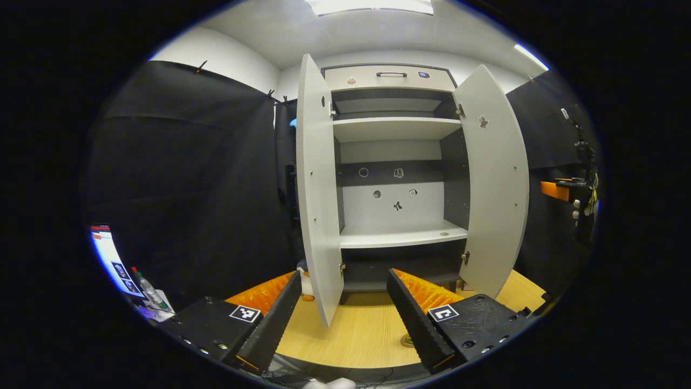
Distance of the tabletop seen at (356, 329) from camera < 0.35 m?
Nope

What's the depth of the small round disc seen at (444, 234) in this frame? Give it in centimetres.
59.6 cm

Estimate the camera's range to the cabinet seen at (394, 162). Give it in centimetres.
81.1 cm

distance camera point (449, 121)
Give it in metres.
0.508 m

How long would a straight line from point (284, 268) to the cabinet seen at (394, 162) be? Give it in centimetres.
121.9 cm

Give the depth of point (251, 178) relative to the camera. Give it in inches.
40.0 in

